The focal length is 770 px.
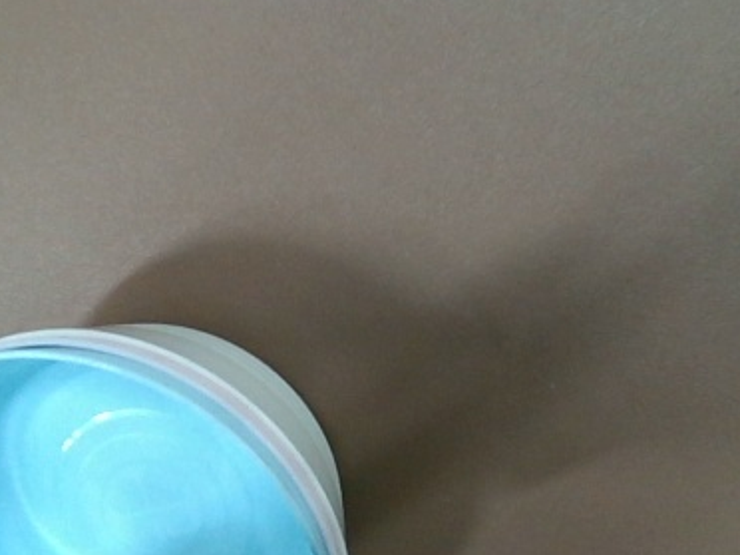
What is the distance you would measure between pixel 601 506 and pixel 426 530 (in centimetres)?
4.6

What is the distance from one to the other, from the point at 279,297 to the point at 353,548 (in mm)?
73

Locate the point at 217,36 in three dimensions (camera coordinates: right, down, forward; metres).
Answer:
(-0.036, -0.057, 0.188)

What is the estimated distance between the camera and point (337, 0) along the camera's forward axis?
0.182 m

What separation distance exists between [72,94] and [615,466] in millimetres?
166

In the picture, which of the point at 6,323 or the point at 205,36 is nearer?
the point at 205,36

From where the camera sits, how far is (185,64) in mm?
191

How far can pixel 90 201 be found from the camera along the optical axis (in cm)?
20.2

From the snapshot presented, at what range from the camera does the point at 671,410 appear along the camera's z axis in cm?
18.6

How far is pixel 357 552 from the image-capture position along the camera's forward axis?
0.209 metres

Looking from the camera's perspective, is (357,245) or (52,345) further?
(357,245)

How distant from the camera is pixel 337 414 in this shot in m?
0.202

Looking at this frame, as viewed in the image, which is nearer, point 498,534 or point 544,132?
point 544,132

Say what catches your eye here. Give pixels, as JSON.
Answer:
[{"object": "white bowl", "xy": [259, 384]}]

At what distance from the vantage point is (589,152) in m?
0.179

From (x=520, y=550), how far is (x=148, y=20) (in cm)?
16.4

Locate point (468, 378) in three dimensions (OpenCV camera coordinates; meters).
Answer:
(0.025, 0.026, 0.193)

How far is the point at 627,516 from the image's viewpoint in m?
0.193
